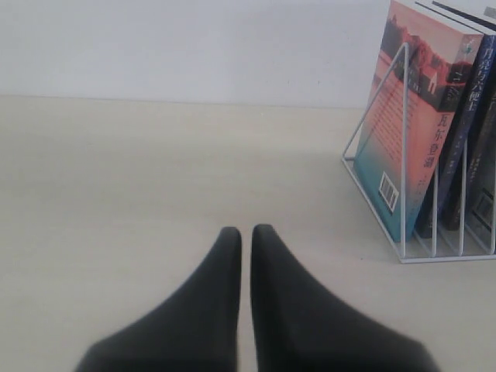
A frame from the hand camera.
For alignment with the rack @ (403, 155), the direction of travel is right.
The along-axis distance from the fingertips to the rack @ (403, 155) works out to 27 cm.
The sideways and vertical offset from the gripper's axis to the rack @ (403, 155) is 16 cm to the right and 5 cm down.
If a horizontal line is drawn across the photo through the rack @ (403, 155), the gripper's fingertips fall below it.
